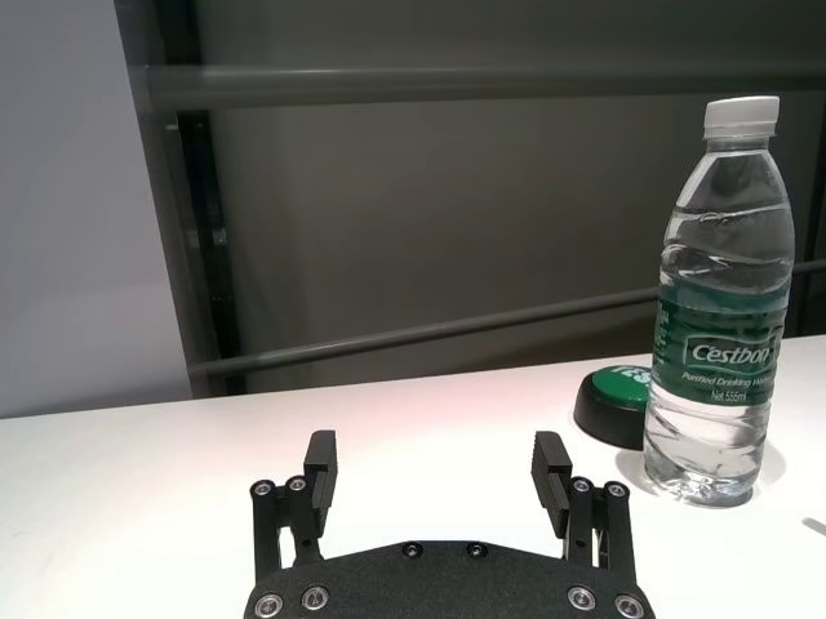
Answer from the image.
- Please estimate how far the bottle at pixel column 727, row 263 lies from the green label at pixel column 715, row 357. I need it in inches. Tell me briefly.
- Best guess: 1.9 in.
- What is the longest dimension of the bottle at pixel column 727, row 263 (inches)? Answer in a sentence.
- I make the bottle at pixel column 727, row 263 about 8.5 in.
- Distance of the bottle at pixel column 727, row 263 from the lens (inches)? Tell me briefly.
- Somewhere near 9.7 in.
